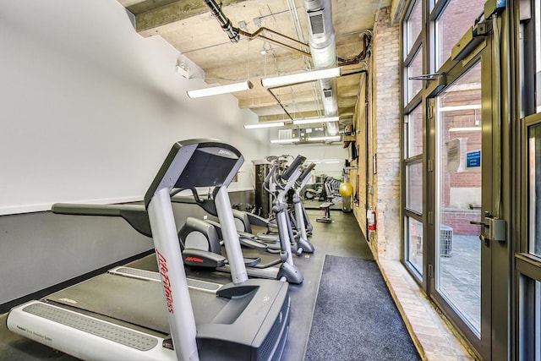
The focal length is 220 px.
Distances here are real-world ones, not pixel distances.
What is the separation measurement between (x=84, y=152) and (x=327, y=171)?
38.9 ft

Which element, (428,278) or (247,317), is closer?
(247,317)

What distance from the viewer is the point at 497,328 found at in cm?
137

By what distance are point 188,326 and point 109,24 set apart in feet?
15.0

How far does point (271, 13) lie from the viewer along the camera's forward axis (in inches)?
147

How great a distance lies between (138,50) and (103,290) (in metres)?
3.97

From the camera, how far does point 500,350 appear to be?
1.34 meters

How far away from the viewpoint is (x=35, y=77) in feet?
8.59

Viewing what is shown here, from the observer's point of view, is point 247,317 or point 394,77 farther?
point 394,77

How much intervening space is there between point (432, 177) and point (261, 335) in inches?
88.5

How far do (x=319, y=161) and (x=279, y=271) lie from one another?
384 inches

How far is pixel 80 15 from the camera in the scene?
3145 millimetres

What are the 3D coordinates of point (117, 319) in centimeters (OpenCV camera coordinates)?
(-135, 124, 193)

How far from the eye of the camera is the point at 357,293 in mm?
2637

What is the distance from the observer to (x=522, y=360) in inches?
48.0

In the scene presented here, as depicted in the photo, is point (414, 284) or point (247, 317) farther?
point (414, 284)

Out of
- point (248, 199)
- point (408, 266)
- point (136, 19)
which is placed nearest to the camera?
point (408, 266)

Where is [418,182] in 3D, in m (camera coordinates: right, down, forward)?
(1.95, 0.02, 2.89)

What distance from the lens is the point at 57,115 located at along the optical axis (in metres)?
2.81

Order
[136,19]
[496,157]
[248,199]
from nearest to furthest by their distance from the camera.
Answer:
[496,157] < [136,19] < [248,199]

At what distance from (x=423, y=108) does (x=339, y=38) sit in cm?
286

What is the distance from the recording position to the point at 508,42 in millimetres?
1274

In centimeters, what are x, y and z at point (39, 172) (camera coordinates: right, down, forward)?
(-279, -10, 262)
